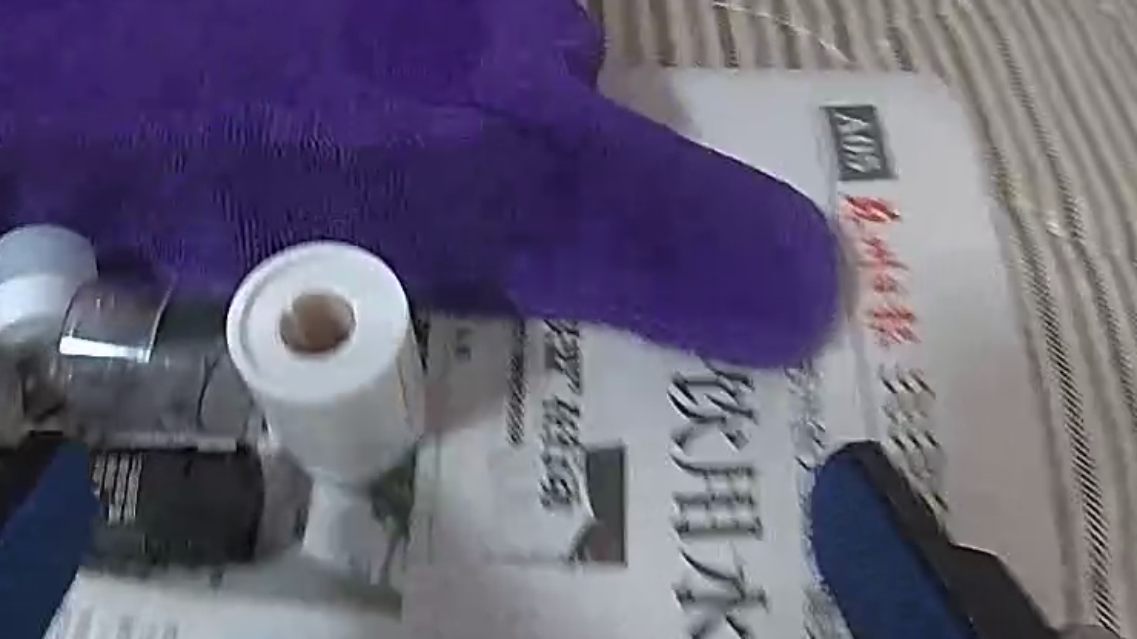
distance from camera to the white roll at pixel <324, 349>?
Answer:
It's about 5.9 in away.
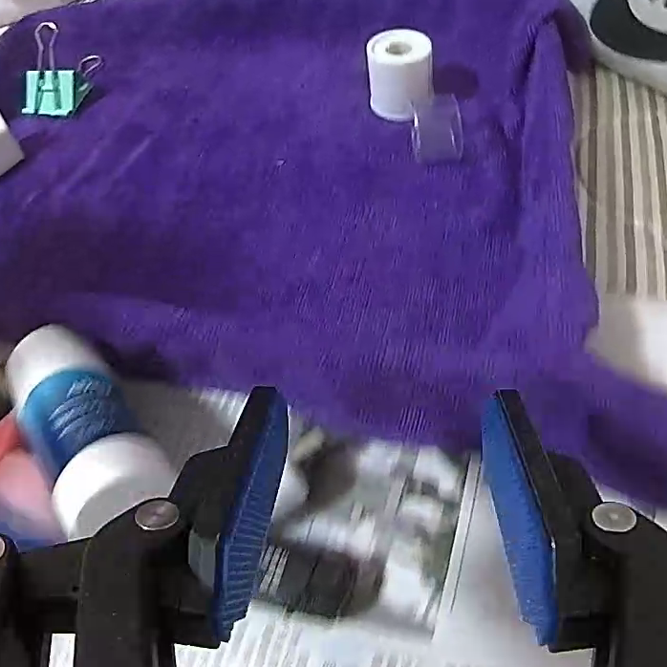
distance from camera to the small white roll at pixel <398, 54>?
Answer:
It's about 10.1 in away.
